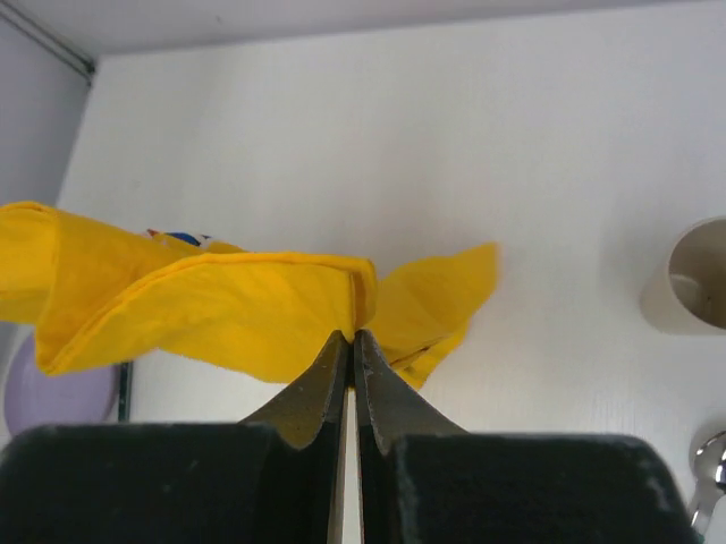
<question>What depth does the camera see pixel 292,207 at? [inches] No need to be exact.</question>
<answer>23 in</answer>
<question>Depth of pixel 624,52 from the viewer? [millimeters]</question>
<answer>499 mm</answer>
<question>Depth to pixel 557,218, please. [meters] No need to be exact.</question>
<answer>0.48 m</answer>
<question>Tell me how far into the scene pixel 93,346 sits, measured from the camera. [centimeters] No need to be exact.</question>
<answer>20 cm</answer>
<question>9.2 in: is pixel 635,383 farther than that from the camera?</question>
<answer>Yes</answer>
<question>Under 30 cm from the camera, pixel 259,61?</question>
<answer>No</answer>
